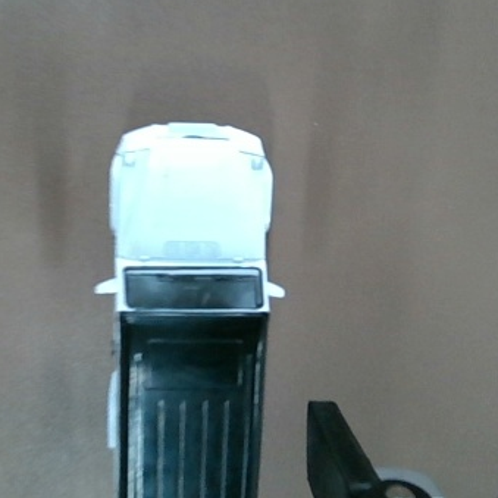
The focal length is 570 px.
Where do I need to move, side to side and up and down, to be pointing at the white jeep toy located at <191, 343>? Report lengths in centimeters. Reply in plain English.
The offset is 1.4 centimetres to the right and 2.1 centimetres up.
